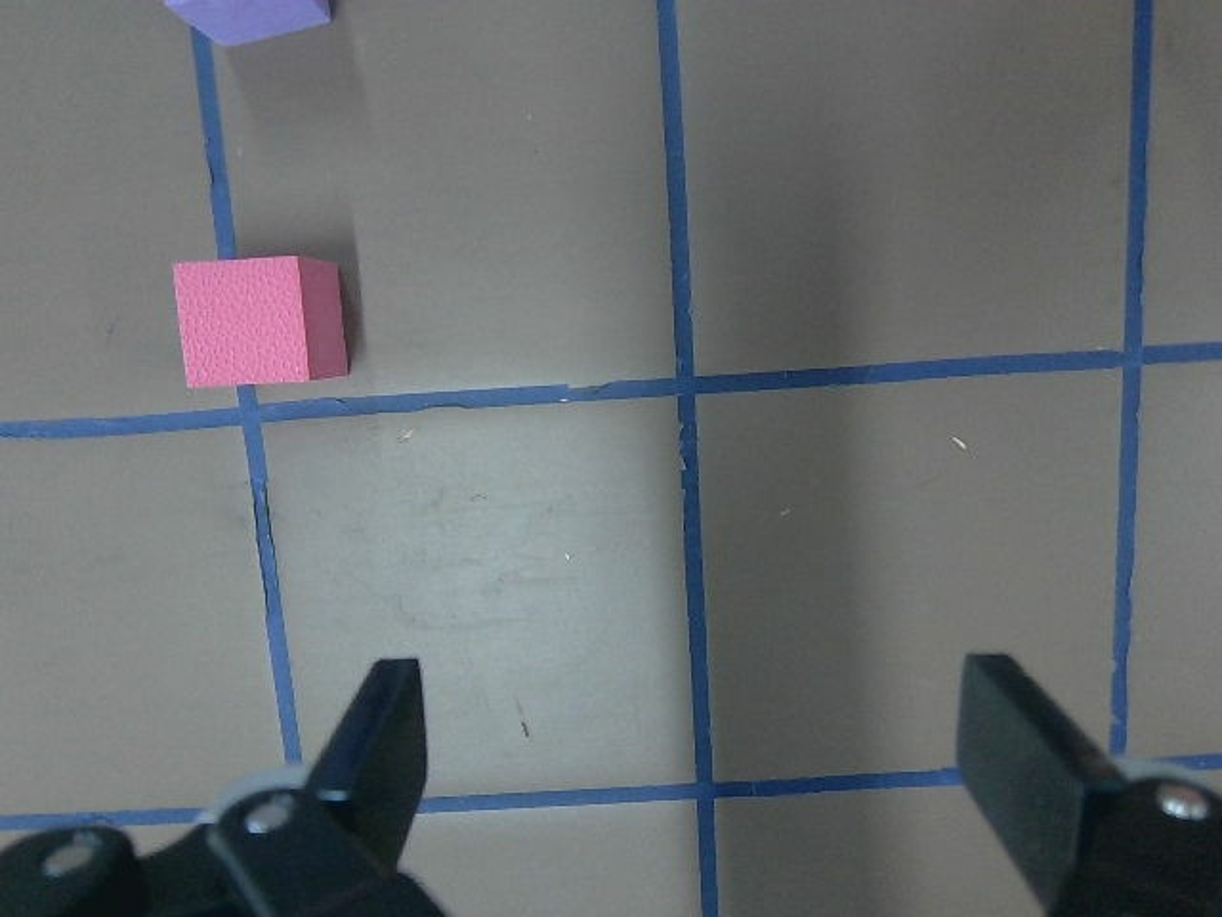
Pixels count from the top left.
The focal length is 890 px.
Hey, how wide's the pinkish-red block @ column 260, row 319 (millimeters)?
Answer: 76 mm
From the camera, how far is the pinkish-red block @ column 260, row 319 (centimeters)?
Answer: 42.2 cm
